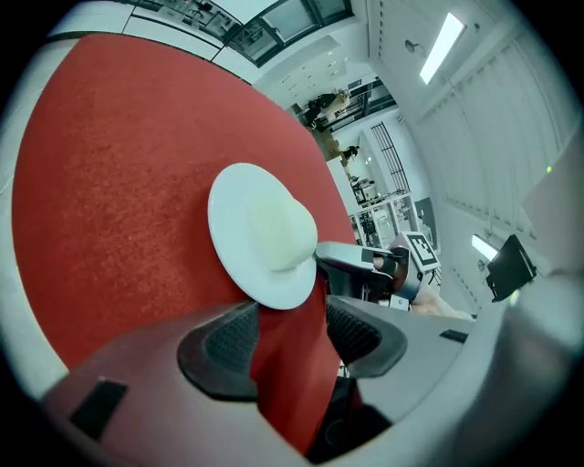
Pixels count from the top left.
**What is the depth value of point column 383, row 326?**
46 millimetres from the camera.

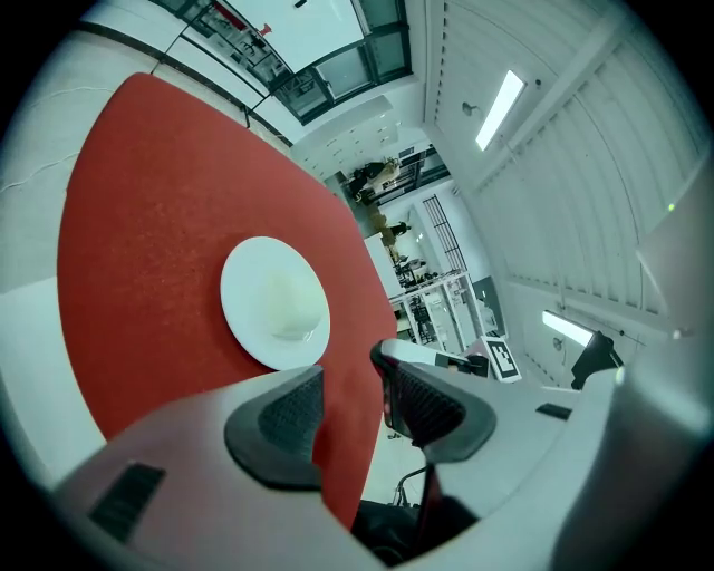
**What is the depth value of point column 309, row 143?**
2139 millimetres from the camera.

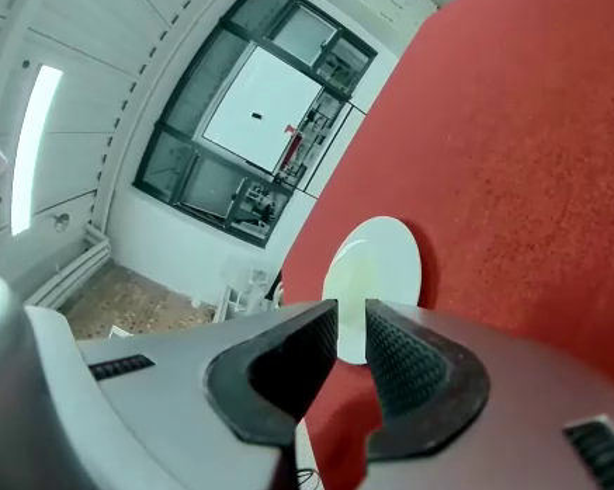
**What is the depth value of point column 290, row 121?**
2076 millimetres from the camera.

